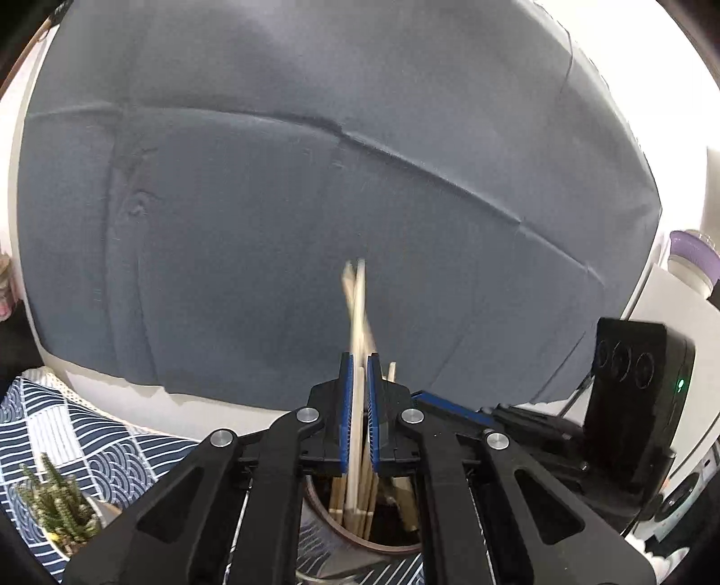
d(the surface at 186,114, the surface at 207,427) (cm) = 35.5
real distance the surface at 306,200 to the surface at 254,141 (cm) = 6.3
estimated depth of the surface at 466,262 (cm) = 26.9
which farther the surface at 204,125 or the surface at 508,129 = surface at 508,129
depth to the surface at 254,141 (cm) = 17.3
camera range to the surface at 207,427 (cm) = 29.7
